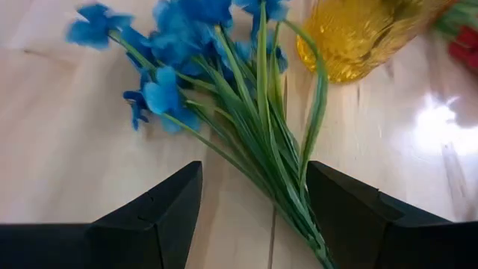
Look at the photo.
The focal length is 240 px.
Along the viewing direction, how far away is the yellow vase at pixel <358, 45> (inches)? Just the number. -> 5.7
To point the jaws dead-on at the yellow vase at pixel <358, 45>, how much should they move horizontally and vertically in the tool frame (inches)? Just the number. Count right and up as positive. -> +2.4, +2.1
